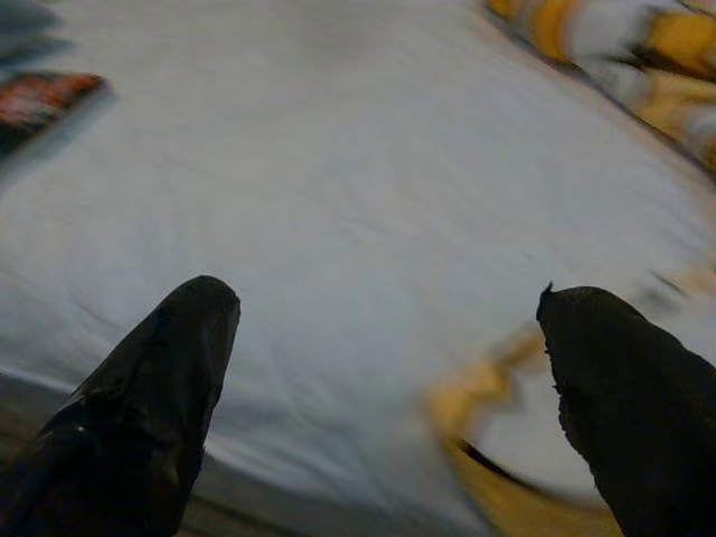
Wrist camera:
How far away does the spot at pixel <260, 121> sit from the point where this was shot? Answer in a sentence.

Its depth is about 48.6 cm.

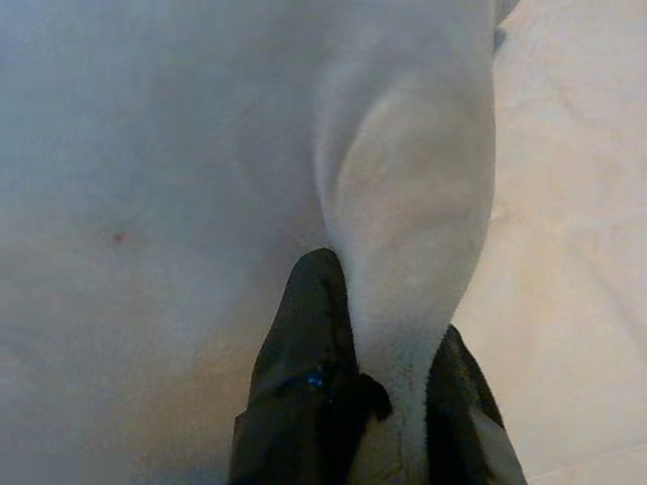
How far away does the spot at pixel <112, 303> sit from the point where this was shot? Answer in a sentence.

Its depth is about 9.6 cm.

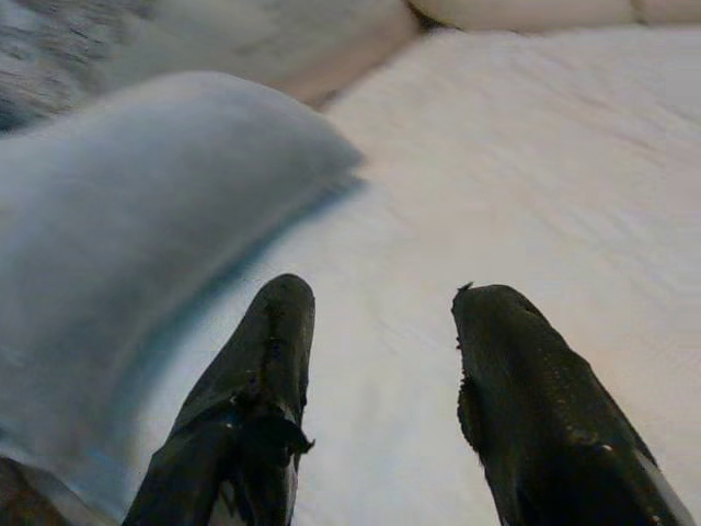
How far away does the spot at pixel <92, 122> sit from the point where this was shot? Answer in a sentence.

Its depth is about 34.8 cm.

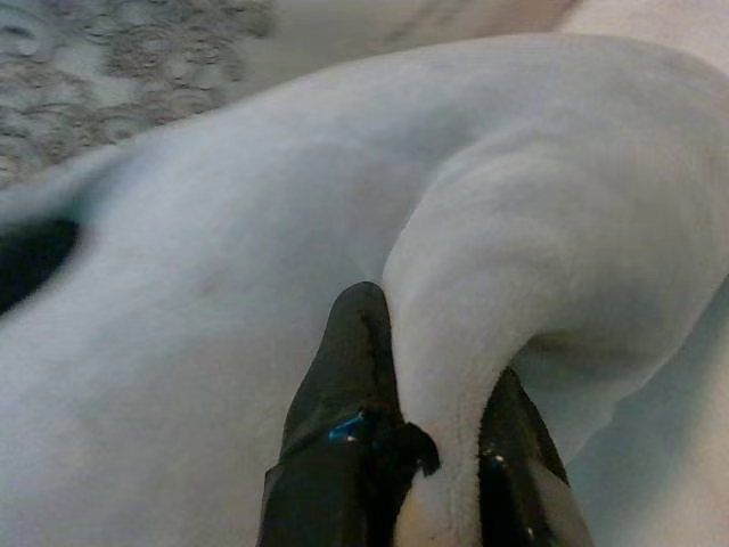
How far away does the spot at pixel <355, 114> sit from the point where this was shot? Answer in a sentence.

Its depth is about 12.6 cm.

